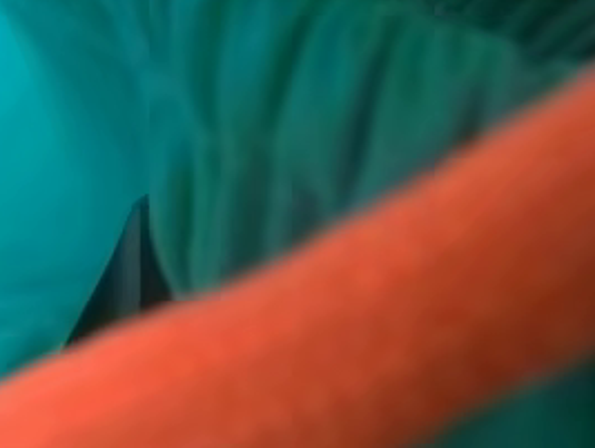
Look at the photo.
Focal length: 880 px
**How far off is pixel [326, 264] from whoever took this picture?
1: 64 mm
2: 112 mm**
1

**What's the z-distance of pixel [402, 56] from the camera?
1: 73 mm
2: 110 mm**
1

**Judge whether pixel [386, 377] lies more than 80 mm away from the camera.
1: No
2: Yes**
1

**distance camera pixel [152, 388]
1: 61 mm
2: 41 mm**
1

**Is pixel [161, 377] less than 80 mm out from the lens?
1: Yes
2: No**
1

